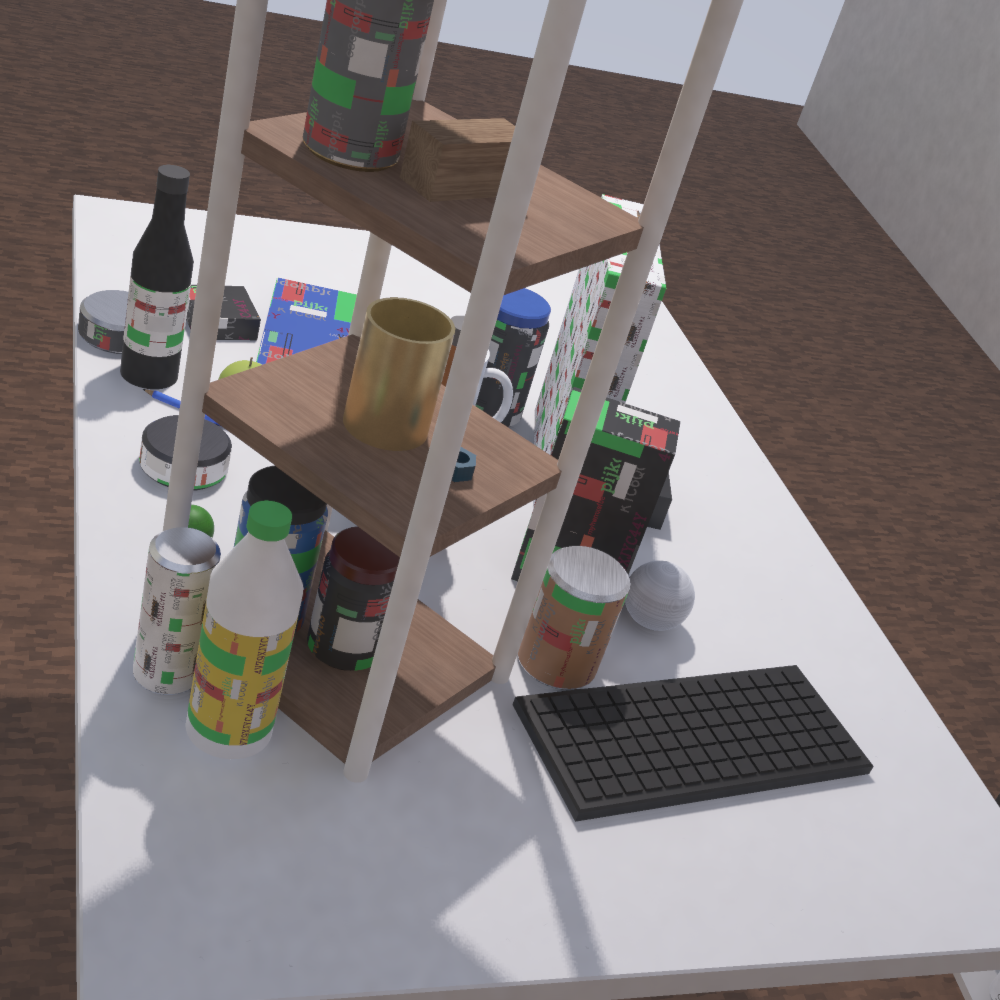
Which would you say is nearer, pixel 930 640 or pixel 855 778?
pixel 855 778

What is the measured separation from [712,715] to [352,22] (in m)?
0.663

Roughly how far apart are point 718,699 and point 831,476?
2.423 meters

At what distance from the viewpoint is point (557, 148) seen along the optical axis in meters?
5.009

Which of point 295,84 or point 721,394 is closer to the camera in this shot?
point 721,394

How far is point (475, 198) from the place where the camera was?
917mm

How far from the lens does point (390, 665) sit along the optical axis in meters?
0.991

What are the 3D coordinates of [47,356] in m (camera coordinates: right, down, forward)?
(-1.020, -0.324, 3.084)

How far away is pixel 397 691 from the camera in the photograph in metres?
1.129

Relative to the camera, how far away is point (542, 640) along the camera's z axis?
1.183 metres

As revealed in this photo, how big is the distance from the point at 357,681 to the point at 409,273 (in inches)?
31.67

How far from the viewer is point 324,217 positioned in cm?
403.7

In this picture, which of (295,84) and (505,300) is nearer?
(505,300)

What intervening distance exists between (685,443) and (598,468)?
405 millimetres

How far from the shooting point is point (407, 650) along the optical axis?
1172 mm

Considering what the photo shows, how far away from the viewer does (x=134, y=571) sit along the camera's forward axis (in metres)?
1.192

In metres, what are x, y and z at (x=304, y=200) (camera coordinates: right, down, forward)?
(-0.586, -0.897, 4.098)
